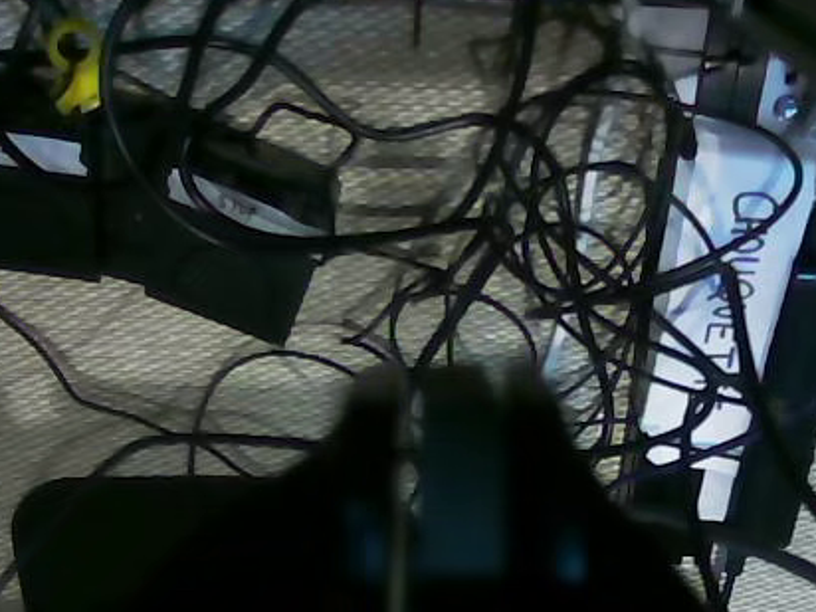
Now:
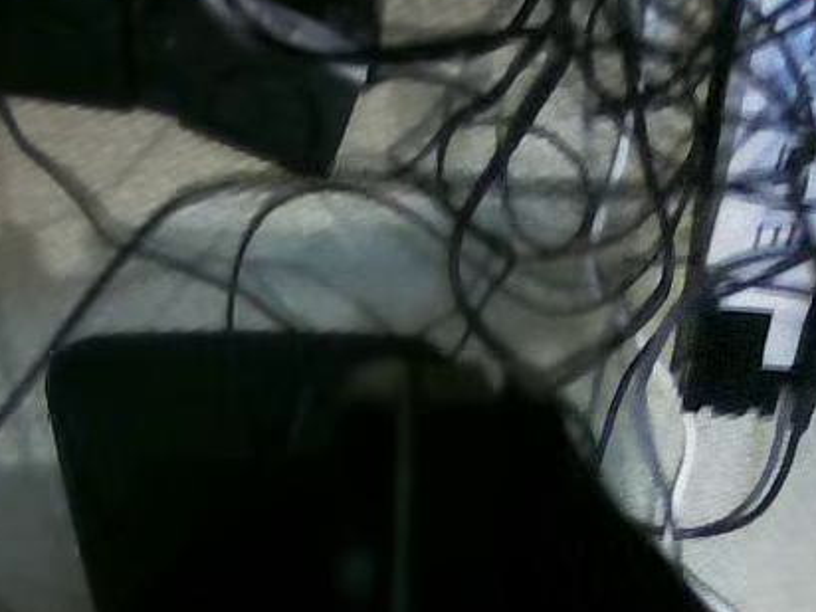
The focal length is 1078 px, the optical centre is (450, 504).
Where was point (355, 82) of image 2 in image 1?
[312, 257]
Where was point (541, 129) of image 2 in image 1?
[488, 298]
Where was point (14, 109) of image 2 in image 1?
out of view
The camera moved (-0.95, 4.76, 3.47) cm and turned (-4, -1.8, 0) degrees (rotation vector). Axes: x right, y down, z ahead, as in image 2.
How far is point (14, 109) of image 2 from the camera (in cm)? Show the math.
In image 1: out of view, so can't triangulate
Depth by eye ≈ 67.0 cm
